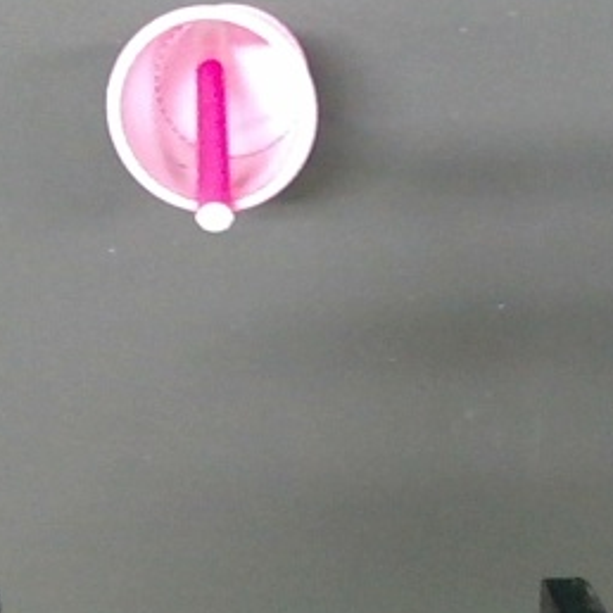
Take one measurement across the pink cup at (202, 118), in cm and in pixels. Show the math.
Physical size ≈ 9.3 cm
Opposite edges: (138, 183), (289, 32)
Size in pixels = sqrt((289 - 138)^2 + (183 - 32)^2) = 214 px
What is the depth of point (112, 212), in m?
0.516
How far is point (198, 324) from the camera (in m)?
0.540
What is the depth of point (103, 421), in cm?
56.0
